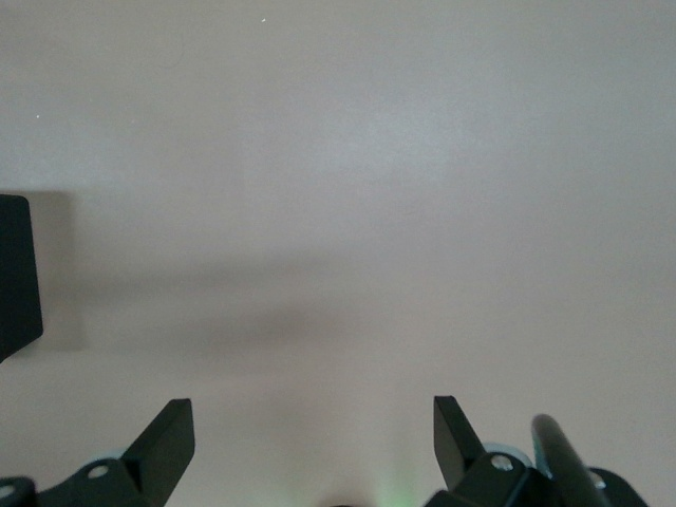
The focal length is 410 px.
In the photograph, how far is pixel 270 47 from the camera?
1.918 ft

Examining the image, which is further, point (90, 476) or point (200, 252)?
point (200, 252)

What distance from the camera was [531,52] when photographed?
58.4 centimetres

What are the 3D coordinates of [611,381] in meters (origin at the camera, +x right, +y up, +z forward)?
(0.445, -0.209, 0.667)

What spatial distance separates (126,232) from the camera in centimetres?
62.9

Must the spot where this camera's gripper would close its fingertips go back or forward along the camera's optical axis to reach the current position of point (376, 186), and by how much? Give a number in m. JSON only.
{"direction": "forward", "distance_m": 0.453}

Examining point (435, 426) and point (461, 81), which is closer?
point (435, 426)

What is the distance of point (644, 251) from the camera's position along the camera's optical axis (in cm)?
63.2

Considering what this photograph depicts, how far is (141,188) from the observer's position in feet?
2.027

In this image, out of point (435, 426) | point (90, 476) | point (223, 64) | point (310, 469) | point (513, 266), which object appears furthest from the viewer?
point (310, 469)

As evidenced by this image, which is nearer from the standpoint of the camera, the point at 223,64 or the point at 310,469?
the point at 223,64

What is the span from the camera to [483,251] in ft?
2.076

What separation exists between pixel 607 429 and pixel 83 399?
87.9cm

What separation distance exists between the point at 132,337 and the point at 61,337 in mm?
116

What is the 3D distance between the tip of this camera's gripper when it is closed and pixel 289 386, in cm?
53.5

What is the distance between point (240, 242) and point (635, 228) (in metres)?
0.611

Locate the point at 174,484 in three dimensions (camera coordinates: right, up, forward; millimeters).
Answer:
(-54, -75, 133)

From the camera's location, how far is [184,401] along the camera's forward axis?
0.153 meters

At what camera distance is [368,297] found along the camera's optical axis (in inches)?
25.41

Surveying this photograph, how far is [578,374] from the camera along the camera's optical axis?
665 mm

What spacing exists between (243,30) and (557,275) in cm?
59.8

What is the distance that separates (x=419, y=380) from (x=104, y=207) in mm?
568

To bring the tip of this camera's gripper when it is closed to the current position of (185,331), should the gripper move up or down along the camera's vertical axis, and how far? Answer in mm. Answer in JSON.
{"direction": "down", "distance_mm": 63}

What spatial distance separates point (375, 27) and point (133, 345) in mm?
615

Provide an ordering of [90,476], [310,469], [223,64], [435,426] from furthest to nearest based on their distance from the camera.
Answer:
[310,469] > [223,64] > [435,426] > [90,476]

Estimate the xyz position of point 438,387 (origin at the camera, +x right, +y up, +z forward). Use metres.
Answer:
(0.161, -0.217, 0.669)

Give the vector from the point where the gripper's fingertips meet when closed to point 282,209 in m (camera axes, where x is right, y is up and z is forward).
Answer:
(-0.078, 0.129, 0.459)
